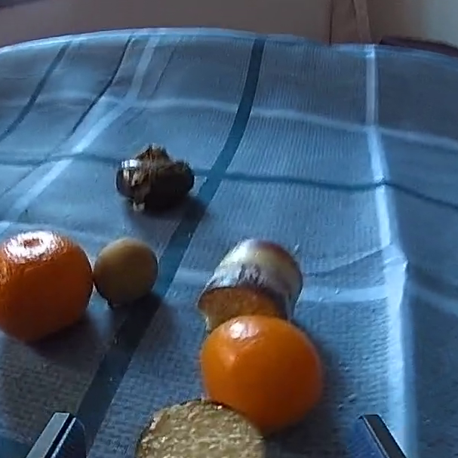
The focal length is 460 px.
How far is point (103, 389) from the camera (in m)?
0.160
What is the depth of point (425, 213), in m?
0.242
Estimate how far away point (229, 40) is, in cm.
38.8
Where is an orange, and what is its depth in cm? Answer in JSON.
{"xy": [260, 366], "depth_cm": 13.1}
